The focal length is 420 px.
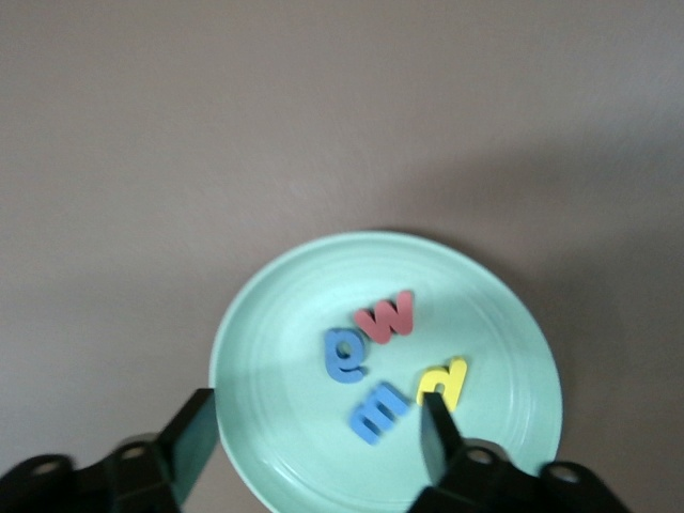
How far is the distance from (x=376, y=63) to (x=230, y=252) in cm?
14.3

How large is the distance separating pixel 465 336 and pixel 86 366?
0.268m

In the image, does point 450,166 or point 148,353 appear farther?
point 148,353

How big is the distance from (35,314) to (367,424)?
0.253 meters

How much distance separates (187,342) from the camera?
11.05 inches

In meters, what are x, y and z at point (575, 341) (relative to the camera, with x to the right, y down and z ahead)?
(0.130, 0.045, 0.233)

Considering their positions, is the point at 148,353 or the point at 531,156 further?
the point at 148,353

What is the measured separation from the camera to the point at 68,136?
274 mm

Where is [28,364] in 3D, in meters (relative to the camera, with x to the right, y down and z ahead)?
(-0.240, 0.079, 0.310)

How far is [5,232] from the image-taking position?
29.5cm

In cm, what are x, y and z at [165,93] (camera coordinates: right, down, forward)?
(-11.2, -10.4, 25.6)

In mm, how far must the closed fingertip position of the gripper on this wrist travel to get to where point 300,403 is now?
108

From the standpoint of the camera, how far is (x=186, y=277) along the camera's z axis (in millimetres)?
273

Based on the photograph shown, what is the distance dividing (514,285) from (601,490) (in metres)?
0.149

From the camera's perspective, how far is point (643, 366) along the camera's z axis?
0.227 meters

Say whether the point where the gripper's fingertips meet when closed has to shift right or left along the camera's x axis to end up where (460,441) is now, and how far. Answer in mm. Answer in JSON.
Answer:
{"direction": "right", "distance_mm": 43}

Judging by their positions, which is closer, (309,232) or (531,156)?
(531,156)

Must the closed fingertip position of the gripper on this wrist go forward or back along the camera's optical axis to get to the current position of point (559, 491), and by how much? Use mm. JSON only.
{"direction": "back", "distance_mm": 70}

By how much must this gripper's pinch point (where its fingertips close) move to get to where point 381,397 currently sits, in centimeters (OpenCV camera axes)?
(3.2, 2.1, 8.8)

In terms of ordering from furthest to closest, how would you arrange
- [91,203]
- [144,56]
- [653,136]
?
1. [91,203]
2. [144,56]
3. [653,136]

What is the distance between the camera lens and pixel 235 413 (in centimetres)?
26.2

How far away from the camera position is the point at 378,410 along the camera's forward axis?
253 millimetres

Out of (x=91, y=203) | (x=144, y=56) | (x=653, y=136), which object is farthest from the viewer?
(x=91, y=203)

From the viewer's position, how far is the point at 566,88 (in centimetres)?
21.4

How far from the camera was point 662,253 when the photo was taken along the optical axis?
21.7cm

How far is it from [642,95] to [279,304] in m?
0.224
